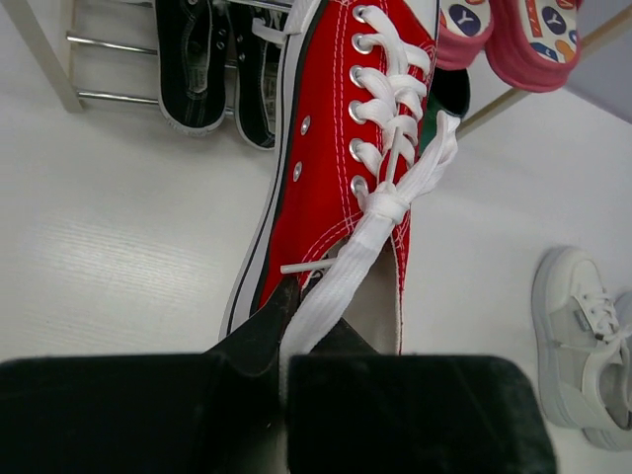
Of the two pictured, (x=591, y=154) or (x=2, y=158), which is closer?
(x=2, y=158)

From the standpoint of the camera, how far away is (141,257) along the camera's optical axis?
0.387m

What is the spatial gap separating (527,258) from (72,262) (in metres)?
0.566

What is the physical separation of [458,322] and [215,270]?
0.309 meters

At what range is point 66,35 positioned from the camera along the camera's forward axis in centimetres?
40.3

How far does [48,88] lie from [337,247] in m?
0.411

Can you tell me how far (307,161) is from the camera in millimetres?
144

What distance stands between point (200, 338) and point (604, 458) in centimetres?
56.6

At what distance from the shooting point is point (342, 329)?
0.093 meters

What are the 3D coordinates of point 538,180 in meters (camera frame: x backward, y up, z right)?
(-0.587, 0.096, 0.337)

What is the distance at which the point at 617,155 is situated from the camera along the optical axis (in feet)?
2.169

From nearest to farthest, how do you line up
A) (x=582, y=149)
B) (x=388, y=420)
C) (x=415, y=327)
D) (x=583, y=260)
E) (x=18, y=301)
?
1. (x=388, y=420)
2. (x=18, y=301)
3. (x=415, y=327)
4. (x=583, y=260)
5. (x=582, y=149)

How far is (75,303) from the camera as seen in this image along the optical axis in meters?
0.360

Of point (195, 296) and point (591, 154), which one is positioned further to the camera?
point (591, 154)

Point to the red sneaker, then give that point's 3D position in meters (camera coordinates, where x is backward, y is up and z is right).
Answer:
(341, 148), at (-0.141, 0.034, 0.008)

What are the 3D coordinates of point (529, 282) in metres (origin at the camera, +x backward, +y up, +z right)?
(-0.543, -0.057, 0.299)

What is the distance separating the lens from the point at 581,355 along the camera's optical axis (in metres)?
0.481

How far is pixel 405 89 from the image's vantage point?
0.161 m

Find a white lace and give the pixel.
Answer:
(346, 276)
